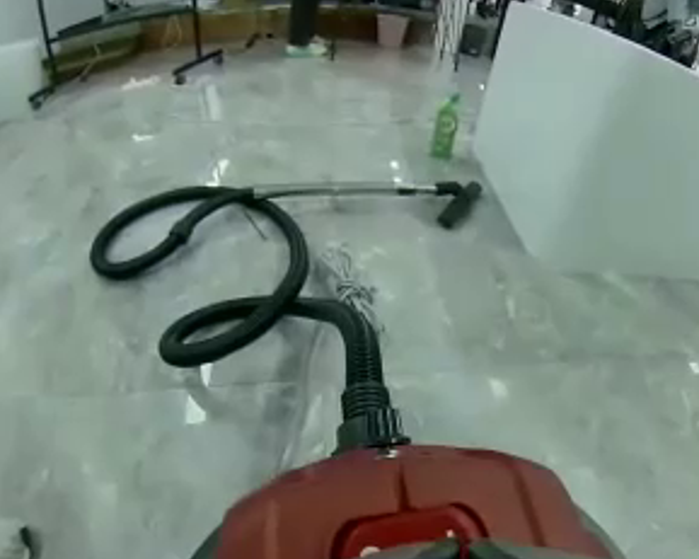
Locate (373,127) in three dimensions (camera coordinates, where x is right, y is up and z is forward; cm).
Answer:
(8.3, 66.2, 160.4)

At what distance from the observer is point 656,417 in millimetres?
555

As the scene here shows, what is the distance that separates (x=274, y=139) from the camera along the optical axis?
147.8cm

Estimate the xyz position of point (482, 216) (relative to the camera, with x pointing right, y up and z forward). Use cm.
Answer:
(39.6, 20.4, 108.4)

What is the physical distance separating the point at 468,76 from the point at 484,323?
8.177ft

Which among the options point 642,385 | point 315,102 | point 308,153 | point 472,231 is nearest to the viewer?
point 642,385

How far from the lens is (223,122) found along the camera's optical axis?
162.2 cm

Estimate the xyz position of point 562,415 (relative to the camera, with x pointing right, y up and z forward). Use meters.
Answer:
(0.401, -0.253, 0.584)

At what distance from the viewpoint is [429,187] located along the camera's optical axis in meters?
1.090

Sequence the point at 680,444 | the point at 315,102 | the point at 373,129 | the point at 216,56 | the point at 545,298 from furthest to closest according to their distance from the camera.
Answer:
the point at 216,56
the point at 315,102
the point at 373,129
the point at 545,298
the point at 680,444

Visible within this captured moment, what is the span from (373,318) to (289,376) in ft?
0.699

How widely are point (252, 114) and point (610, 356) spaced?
1.702 metres

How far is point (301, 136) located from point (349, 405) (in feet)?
4.467

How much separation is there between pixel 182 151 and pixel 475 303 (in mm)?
1225

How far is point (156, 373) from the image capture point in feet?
2.306

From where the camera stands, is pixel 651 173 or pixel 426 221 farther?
pixel 426 221

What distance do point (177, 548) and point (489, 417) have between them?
568 millimetres

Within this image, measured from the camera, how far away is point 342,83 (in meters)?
2.109

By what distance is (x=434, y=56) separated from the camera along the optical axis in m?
2.966

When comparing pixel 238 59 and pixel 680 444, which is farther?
pixel 238 59

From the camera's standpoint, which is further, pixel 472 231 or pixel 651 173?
pixel 472 231

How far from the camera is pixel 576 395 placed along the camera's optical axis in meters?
0.613

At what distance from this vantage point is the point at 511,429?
1.878 ft
